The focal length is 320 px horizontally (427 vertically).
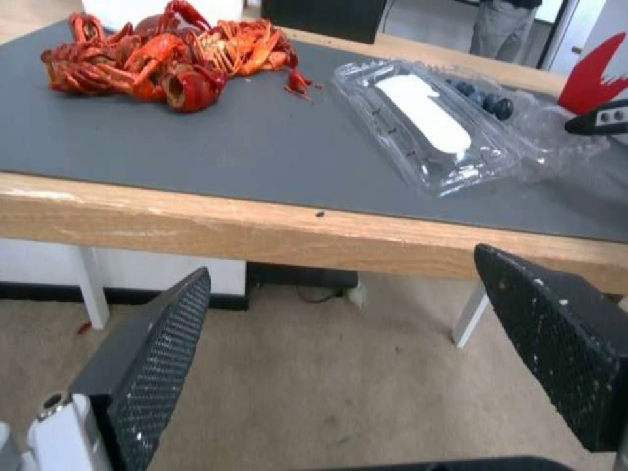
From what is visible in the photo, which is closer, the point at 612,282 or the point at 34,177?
the point at 34,177

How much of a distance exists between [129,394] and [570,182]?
1.265 feet

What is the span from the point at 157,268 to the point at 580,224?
1082 mm

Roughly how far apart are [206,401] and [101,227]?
819 mm

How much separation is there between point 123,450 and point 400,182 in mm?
214

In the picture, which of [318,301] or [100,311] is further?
[318,301]

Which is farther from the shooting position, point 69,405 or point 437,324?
point 437,324

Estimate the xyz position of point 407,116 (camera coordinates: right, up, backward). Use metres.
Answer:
(0.085, 0.085, -0.280)

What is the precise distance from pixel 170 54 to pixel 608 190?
0.417 meters

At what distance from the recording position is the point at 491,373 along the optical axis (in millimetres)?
1153

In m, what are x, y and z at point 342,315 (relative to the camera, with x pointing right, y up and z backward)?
(0.115, -0.202, -1.193)

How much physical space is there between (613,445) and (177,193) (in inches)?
7.67

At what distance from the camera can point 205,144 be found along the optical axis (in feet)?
0.748

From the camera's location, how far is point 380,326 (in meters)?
1.191

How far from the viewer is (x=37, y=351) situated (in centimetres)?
92.9

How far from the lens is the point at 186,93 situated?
9.56 inches

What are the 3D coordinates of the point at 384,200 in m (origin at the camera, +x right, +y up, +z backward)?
(0.050, 0.022, -0.219)

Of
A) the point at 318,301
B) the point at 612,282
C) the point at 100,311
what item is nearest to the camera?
the point at 612,282

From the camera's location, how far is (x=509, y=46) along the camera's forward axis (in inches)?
80.73

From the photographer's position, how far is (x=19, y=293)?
1.017 m

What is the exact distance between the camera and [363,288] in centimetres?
126.5

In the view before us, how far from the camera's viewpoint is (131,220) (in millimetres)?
173

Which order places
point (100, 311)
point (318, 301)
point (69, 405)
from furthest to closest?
1. point (318, 301)
2. point (100, 311)
3. point (69, 405)
